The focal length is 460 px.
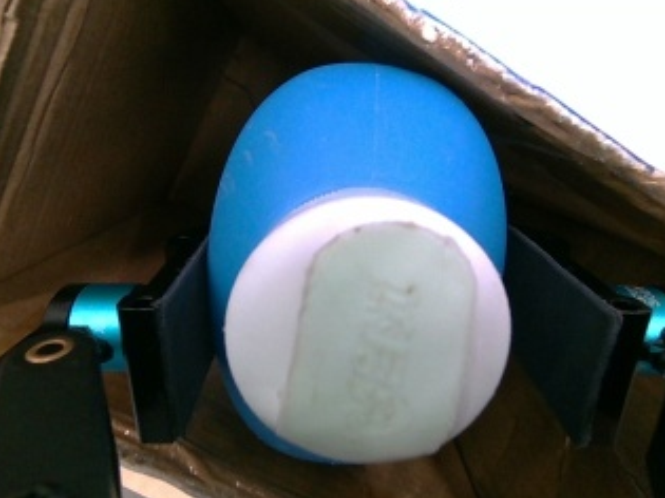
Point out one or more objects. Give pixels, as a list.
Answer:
- blue bottle (359, 205)

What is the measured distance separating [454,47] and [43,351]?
80 mm

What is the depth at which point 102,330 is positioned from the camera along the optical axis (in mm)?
74

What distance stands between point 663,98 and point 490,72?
0.206 metres

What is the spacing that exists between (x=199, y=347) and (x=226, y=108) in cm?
16.6

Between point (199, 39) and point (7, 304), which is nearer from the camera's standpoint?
point (7, 304)

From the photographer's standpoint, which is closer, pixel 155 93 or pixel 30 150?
pixel 30 150

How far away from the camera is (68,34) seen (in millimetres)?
84

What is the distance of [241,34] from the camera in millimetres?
210

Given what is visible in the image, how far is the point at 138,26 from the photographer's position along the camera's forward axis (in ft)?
0.363

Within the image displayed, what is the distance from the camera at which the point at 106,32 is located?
0.320 feet

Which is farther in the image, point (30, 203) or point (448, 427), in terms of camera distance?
point (30, 203)

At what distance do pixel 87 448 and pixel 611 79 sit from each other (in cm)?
26.0

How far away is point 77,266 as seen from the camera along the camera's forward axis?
0.134 meters

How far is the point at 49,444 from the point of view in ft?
0.168

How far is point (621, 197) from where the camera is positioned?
9.3cm

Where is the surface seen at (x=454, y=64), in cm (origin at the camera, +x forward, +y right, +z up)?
(8.0, 2.1, 3.2)

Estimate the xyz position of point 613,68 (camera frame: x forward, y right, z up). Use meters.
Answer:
(0.223, 0.136, 0.087)
